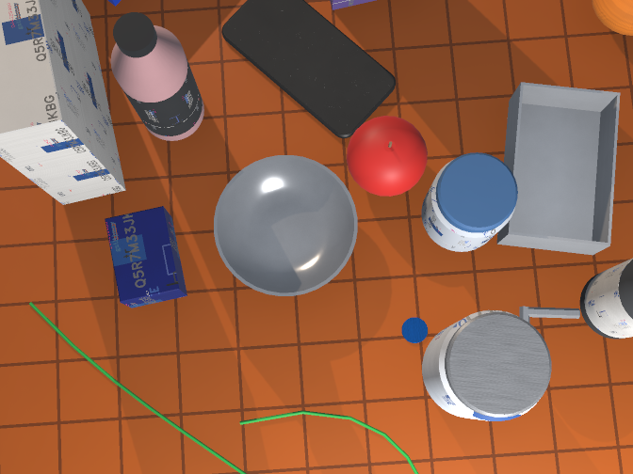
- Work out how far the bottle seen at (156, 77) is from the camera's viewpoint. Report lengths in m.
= 0.702
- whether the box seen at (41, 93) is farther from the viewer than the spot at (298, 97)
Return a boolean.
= False
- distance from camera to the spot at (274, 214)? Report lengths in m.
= 0.825
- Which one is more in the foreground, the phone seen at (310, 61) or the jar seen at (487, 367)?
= jar
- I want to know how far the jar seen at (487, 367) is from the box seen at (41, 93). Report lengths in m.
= 0.369
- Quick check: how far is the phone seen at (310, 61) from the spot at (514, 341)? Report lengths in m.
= 0.330
